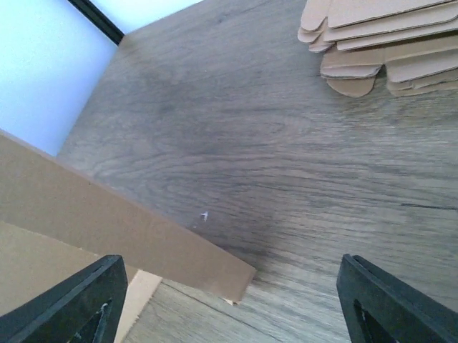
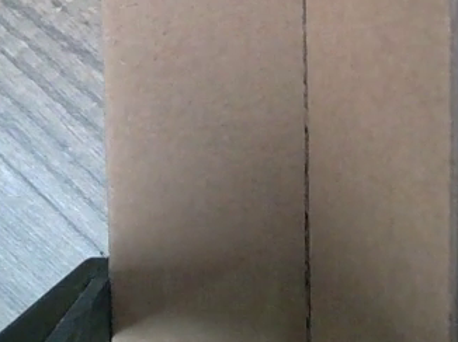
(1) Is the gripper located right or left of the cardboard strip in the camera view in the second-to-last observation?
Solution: right
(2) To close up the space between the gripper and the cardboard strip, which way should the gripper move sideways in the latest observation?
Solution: right
